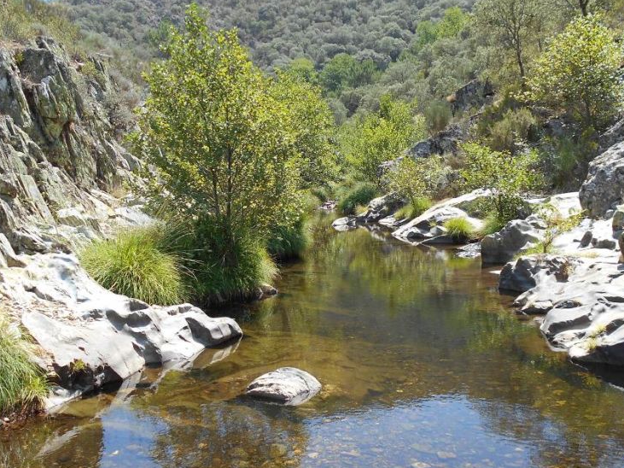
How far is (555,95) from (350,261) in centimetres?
1337

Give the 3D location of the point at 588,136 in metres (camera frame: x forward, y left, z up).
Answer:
(26.23, -13.15, 4.63)

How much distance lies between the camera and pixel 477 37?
146 feet

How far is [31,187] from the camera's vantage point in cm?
1867

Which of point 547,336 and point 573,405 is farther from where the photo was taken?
point 547,336

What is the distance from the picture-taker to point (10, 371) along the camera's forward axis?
8.29 m

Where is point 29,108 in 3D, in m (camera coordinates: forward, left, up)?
(23.49, 11.46, 5.08)

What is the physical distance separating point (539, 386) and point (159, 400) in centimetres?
638

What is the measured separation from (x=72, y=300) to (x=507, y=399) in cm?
830

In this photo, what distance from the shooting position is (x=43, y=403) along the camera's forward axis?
8654 millimetres

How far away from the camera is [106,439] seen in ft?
25.5

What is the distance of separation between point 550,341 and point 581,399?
120 inches

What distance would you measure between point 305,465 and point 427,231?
24135 mm

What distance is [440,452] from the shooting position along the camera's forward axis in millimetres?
7124

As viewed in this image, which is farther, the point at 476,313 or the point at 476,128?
the point at 476,128

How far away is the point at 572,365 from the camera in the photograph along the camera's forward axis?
993 centimetres

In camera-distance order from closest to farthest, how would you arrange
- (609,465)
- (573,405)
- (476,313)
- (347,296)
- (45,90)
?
(609,465), (573,405), (476,313), (347,296), (45,90)

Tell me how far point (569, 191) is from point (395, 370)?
19.1 meters

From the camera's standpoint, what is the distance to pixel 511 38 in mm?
39120

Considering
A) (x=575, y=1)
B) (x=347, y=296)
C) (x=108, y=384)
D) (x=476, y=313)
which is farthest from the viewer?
(x=575, y=1)

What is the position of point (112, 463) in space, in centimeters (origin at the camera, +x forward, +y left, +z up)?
(706, 255, -293)

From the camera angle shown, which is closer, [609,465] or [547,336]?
[609,465]

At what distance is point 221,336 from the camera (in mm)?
12413
